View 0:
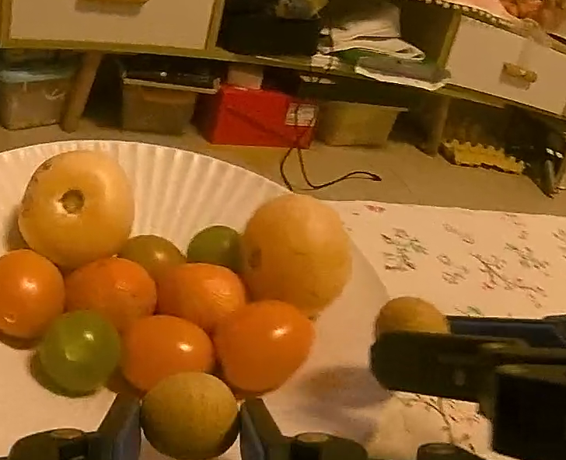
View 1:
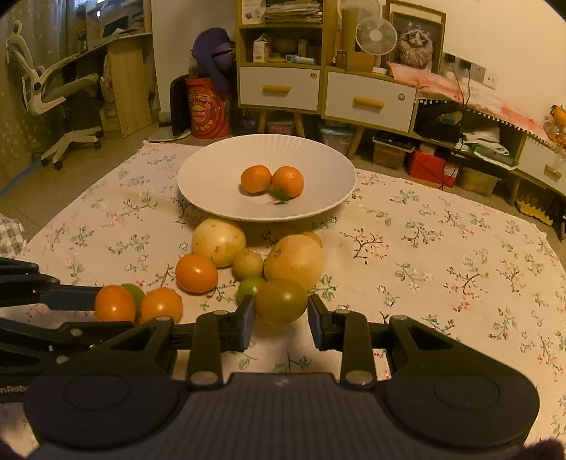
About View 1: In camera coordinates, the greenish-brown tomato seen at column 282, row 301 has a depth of 14 centimetres.
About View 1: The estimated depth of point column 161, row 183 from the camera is 33 centimetres.
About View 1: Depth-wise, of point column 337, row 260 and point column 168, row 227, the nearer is point column 337, row 260.
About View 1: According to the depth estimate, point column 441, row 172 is 97 centimetres from the camera.
